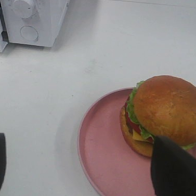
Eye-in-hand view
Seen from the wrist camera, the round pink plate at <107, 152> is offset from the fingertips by 4.2 centimeters right.
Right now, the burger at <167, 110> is 21.6 centimeters from the gripper tips.
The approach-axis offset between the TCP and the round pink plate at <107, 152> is 21.7 centimeters.
